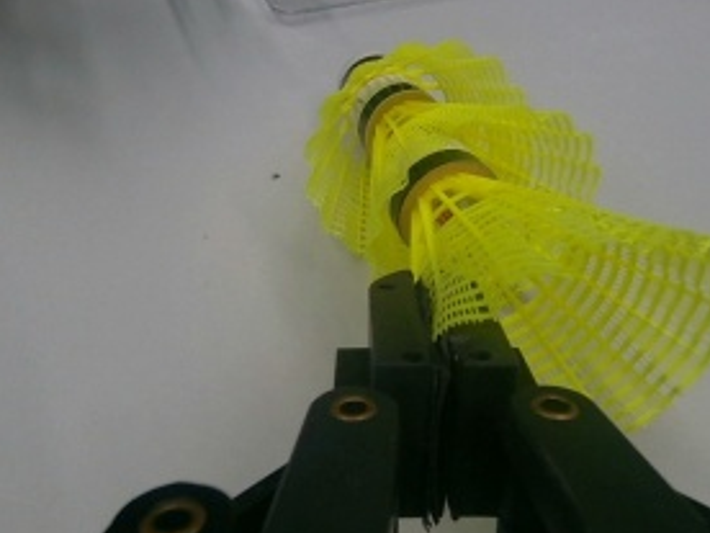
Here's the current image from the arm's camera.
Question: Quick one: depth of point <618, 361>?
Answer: 0.125 m

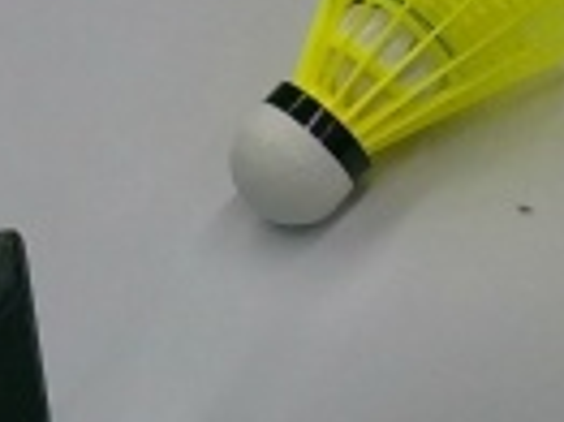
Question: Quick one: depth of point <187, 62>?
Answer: 0.266 m

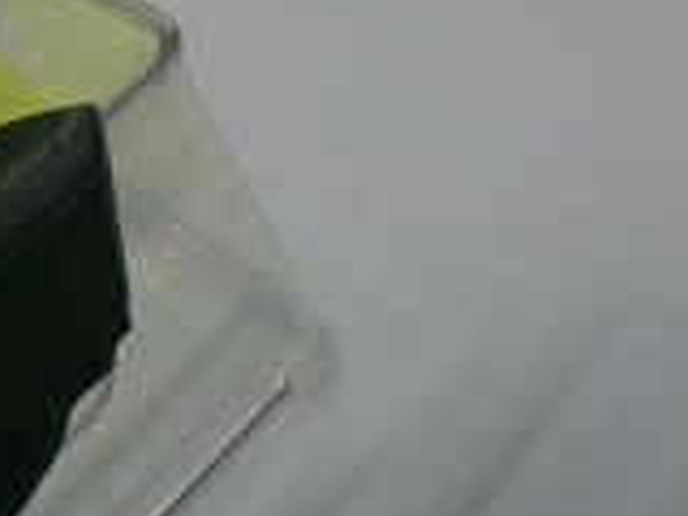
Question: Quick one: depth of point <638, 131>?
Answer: 0.196 m

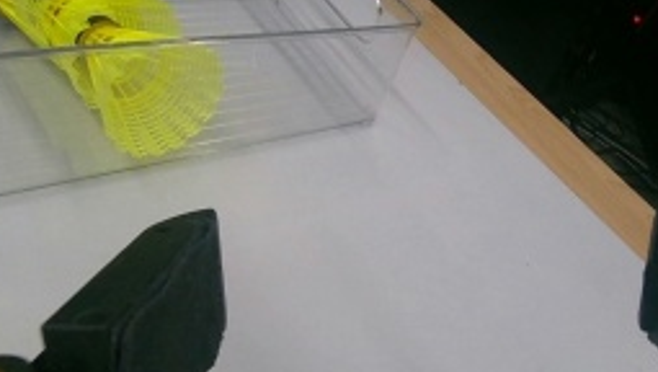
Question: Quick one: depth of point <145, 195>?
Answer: 0.283 m

